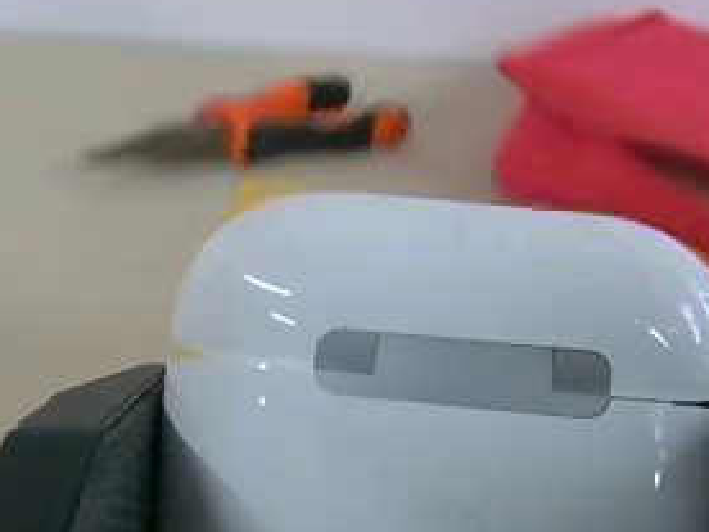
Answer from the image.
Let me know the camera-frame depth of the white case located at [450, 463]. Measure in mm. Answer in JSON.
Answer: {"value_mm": 85}
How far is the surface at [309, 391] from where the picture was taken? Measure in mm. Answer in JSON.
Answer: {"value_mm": 86}
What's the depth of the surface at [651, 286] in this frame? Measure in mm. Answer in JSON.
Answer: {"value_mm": 88}
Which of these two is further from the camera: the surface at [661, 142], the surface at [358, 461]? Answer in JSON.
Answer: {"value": "surface at [661, 142]"}
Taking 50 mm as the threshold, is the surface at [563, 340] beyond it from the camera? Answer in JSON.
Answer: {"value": true}
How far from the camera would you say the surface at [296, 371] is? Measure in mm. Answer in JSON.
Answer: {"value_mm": 86}
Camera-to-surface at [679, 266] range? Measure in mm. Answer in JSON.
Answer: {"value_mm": 90}
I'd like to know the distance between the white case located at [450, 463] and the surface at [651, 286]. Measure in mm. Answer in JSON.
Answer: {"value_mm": 23}
